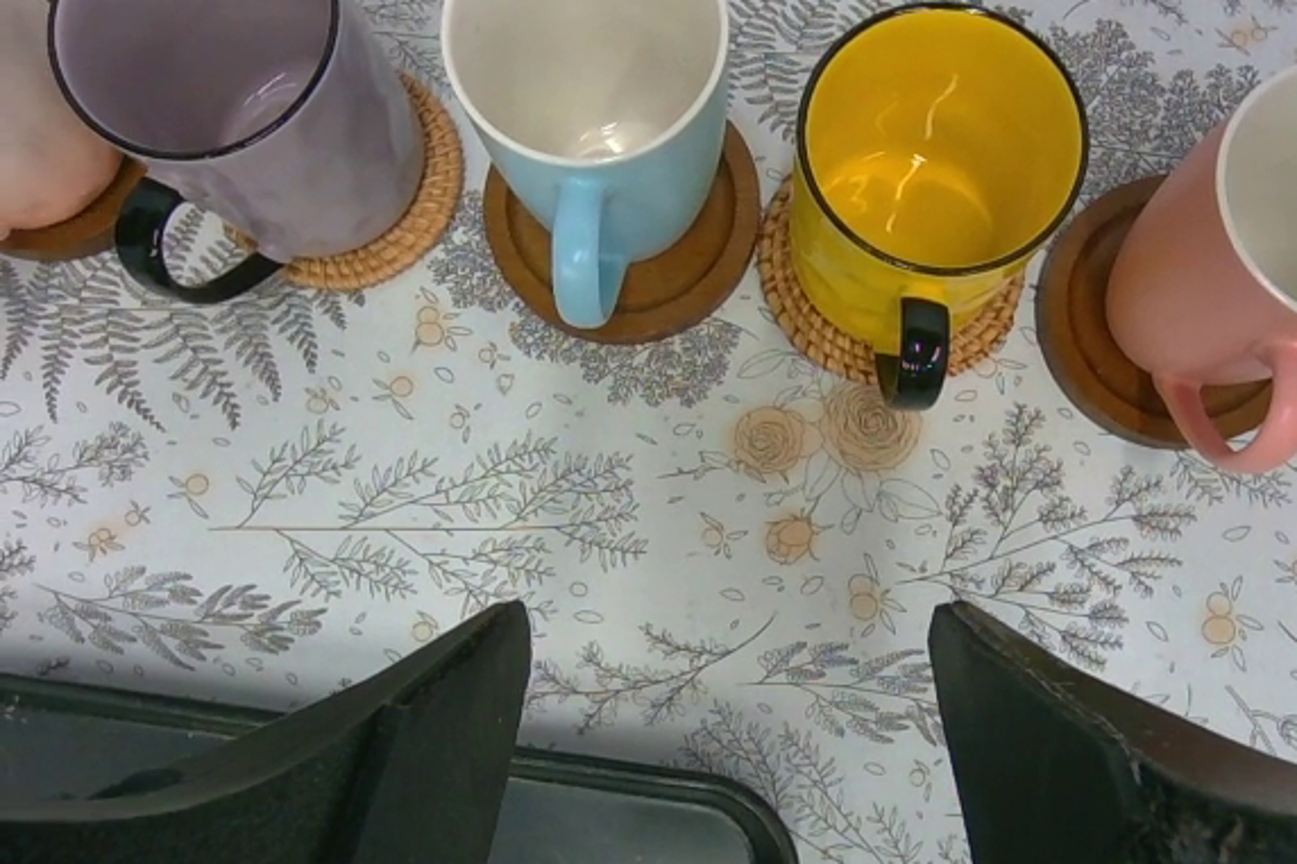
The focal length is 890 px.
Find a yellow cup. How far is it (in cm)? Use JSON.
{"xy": [939, 123], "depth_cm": 31.8}
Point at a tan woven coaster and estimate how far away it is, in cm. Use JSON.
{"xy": [849, 357], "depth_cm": 34.8}
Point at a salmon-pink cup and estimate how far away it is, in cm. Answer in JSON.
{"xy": [1293, 243], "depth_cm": 29.5}
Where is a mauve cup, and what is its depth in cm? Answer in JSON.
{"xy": [234, 73], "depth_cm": 32.3}
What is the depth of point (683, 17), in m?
0.275
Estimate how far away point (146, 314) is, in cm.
35.3
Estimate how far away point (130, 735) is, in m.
0.332
